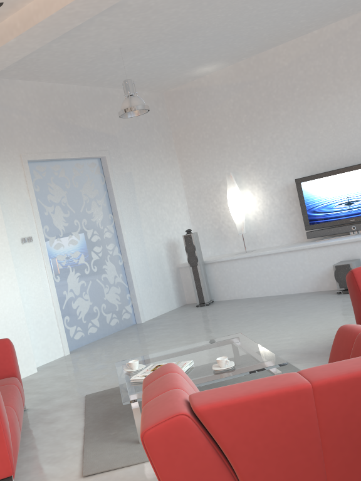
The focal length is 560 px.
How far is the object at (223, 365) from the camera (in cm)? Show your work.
Edges: (212, 367), (234, 362)
Actual size ~ 15.6 cm
Size in pixels = sqrt((234 - 212)**2 + (367 - 362)**2) = 23 px
Distance = focal length * actual size / size in pixels = 560 * 15.6 / 23 = 379.8 cm
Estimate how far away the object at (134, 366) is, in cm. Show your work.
Edges: (124, 371), (144, 364)
Actual size ~ 16.1 cm
Size in pixels = sqrt((144 - 124)**2 + (371 - 364)**2) = 21 px
Distance = focal length * actual size / size in pixels = 560 * 16.1 / 21 = 429.3 cm
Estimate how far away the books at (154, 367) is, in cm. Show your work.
Edges: (130, 377), (193, 363)
Actual size ~ 46.3 cm
Size in pixels = sqrt((193 - 130)**2 + (377 - 363)**2) = 65 px
Distance = focal length * actual size / size in pixels = 560 * 46.3 / 65 = 398.9 cm
